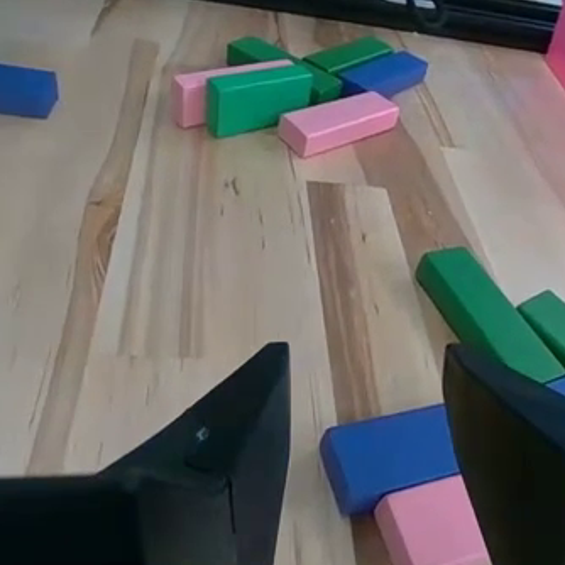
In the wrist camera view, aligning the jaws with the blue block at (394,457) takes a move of 10 mm right and 60 mm down.
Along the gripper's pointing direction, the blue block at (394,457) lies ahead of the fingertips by 46 mm.
